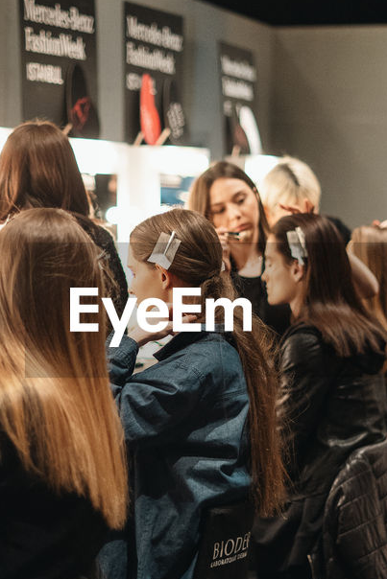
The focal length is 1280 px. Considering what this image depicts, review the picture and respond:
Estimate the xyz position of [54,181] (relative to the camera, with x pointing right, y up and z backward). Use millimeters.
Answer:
(-315, 245, -2895)

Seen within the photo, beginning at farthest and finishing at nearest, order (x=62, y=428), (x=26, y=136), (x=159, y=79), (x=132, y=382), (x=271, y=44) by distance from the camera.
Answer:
(x=271, y=44) > (x=159, y=79) > (x=26, y=136) > (x=132, y=382) > (x=62, y=428)

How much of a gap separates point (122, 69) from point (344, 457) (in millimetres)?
2483

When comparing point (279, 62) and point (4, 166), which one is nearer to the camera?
point (4, 166)

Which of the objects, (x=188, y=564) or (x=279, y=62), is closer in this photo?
(x=188, y=564)

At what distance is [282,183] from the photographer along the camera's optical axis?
4.32 m

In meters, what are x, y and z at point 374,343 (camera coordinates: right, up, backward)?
(0.43, -0.13, -3.10)

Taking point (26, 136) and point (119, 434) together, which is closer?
point (119, 434)

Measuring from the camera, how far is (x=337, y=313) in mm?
3092

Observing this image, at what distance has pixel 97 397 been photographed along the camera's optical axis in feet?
6.08

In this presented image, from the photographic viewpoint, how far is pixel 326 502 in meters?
2.86

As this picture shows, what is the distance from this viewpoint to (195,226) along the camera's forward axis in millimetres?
2488

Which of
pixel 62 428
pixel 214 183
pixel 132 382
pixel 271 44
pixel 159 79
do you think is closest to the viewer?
pixel 62 428

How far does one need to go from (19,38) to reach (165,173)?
963 millimetres

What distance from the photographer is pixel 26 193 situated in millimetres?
2894

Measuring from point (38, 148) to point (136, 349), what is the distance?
2.17 feet

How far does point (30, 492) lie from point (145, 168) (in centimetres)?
326

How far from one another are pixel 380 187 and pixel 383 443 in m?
3.89

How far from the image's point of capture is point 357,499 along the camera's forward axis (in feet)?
9.33

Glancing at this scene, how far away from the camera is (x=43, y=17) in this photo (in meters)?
4.44

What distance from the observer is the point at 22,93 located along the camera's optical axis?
4.31m

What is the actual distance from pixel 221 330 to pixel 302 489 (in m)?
0.74

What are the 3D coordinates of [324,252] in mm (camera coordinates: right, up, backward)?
(317, 90, -3129)
